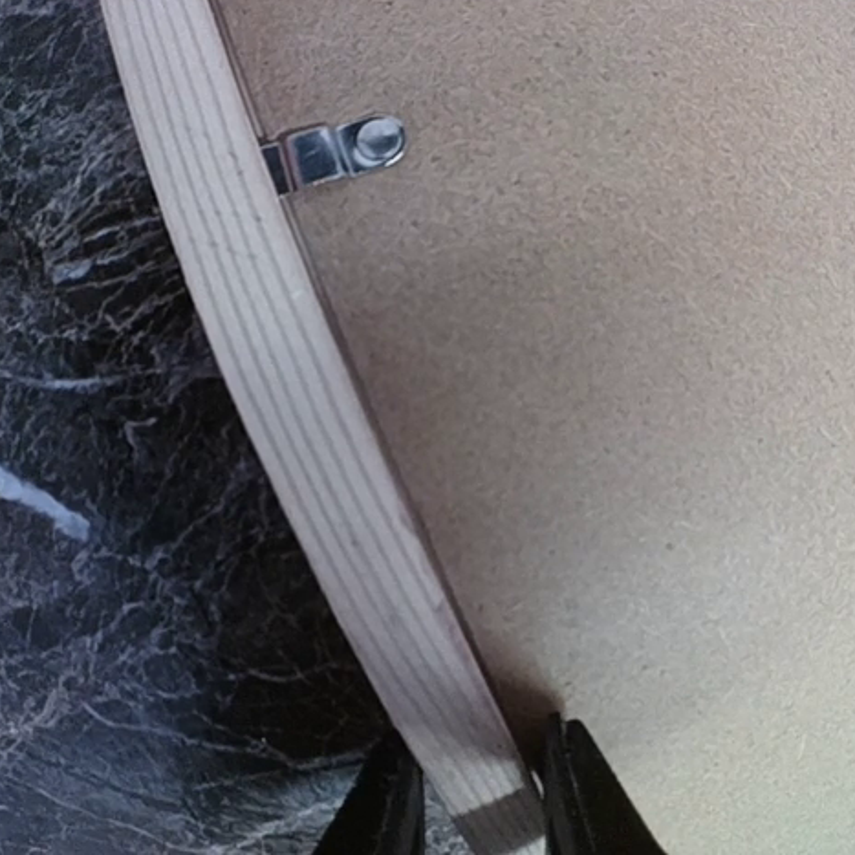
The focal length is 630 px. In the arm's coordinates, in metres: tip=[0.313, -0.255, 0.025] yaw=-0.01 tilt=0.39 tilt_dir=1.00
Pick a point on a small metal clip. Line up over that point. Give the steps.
Small metal clip: pixel (315, 154)
Going straight down, the gripper lands at: (484, 750)
Error right in the image ~ -0.023 m
Error up in the image ~ 0.093 m
Image right, in the arm's axes = (cos(yaw), sin(yaw)) = (cos(-0.01), sin(-0.01)) = (1.000, -0.010)
Image up, in the arm's axes = (-sin(yaw), cos(yaw)) = (0.010, 1.000)
Move = error right * image right + error up * image up = -0.023 * (1.000, -0.010) + 0.093 * (0.010, 1.000) = (-0.022, 0.093) m
New position = tip + move = (0.313, -0.255) + (-0.022, 0.093) = (0.291, -0.162) m
Distance to move = sqrt((-0.022)**2 + 0.093**2) = 0.096 m
Lined up before the move (within 0.02 m)? 0.096 >= 0.02, so no
